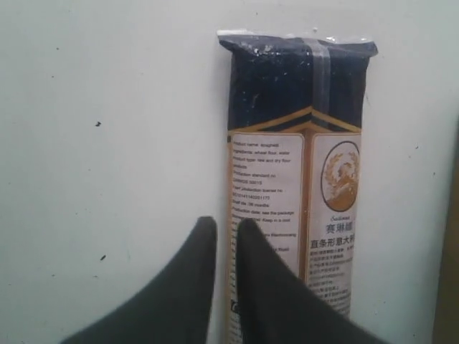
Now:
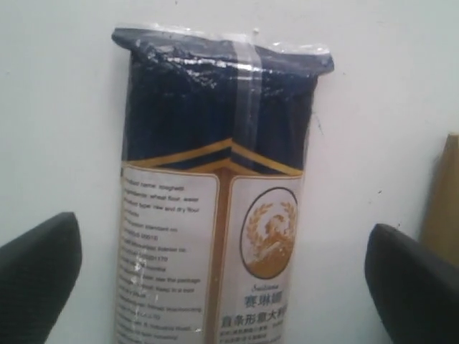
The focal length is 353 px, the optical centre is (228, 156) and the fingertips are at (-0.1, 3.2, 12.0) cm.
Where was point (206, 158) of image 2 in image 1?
[293, 122]
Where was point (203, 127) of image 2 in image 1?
[290, 99]
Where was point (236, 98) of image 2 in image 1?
[313, 77]
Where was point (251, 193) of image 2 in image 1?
[327, 146]
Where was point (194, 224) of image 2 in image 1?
[288, 171]
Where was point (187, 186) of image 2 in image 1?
[281, 143]
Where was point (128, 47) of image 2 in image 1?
[229, 48]
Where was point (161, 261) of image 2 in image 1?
[265, 199]
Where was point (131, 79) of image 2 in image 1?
[235, 70]
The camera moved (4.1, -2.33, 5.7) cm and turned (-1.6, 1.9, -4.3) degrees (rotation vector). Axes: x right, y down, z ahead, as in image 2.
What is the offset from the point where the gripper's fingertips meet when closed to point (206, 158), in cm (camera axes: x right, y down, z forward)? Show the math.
Same point in image 1: (293, 122)
Lens distortion: small
Corrected for the turn = (293, 122) rotated by (1.6, -1.9, 4.3) degrees = (284, 117)
Parallax in x = 284 - 206 = 78 px
Pixels from centre = 284 - 228 = 56 px
Depth = (focal length * move right - pixels from centre * move ahead) / parallax = (353 * 4.1 - 56 * 5.7) / 78 = (1447.3 - 319.2) / 78 = 1128.1 / 78 = 14.5 cm
Right of the camera = (x - centre x) * depth / focal length = (206 - 228) * 14.5 / 353 = -0.9 cm
Down from the camera = (y - centre y) * depth / focal length = (158 - 156) * 14.5 / 353 = 0.1 cm
Offset = (right, down, depth) - fingertips = (-0.9, 0.1, 14.5) - (-0.1, 3.2, 12.0) = (-0.8, -3.1, 2.5) cm
Is that point where the fingertips would close? no
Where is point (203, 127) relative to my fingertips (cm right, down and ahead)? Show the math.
Same point in image 1: (290, 99)
Lens distortion: small
Corrected for the turn = (290, 99) rotated by (1.6, -1.9, 4.3) degrees = (283, 94)
Parallax in x = 283 - 203 = 80 px
Pixels from centre = 283 - 228 = 55 px
Depth = (focal length * move right - pixels from centre * move ahead) / parallax = (353 * 4.1 - 55 * 5.7) / 80 = (1447.3 - 313.5) / 80 = 1133.8 / 80 = 14.2 cm
Right of the camera = (x - centre x) * depth / focal length = (203 - 228) * 14.2 / 353 = -1.0 cm
Down from the camera = (y - centre y) * depth / focal length = (127 - 156) * 14.2 / 353 = -1.2 cm
Offset = (right, down, depth) - fingertips = (-1.0, -1.2, 14.2) - (-0.1, 3.2, 12.0) = (-0.9, -4.4, 2.2) cm
Is that point where the fingertips would close? no
